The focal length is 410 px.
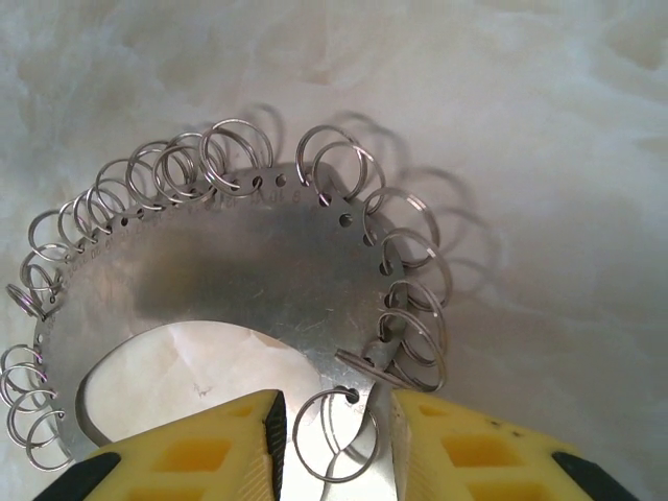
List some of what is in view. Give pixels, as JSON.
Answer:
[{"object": "keyring", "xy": [221, 158]}]

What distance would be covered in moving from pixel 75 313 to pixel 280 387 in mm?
107

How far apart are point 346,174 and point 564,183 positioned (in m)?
0.059

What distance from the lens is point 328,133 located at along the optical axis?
13.0cm

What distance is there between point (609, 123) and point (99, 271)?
0.606 ft

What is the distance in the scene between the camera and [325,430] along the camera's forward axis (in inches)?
4.60

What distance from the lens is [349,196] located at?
0.123 metres

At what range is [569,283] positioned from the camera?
94 mm

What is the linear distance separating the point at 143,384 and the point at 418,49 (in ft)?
0.491

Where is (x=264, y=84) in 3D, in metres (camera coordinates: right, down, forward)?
(-0.025, -0.060, 0.145)

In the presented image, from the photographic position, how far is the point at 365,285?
0.381ft

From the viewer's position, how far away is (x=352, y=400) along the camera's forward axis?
0.114 meters

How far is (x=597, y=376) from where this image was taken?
0.292 ft

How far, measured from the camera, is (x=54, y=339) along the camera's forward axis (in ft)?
0.590

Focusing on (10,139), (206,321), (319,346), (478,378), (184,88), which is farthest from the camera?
(10,139)

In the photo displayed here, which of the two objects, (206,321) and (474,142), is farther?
(206,321)

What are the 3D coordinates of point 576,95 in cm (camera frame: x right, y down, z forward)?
(5.8, -3.8, 9.8)

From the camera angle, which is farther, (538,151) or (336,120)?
(336,120)
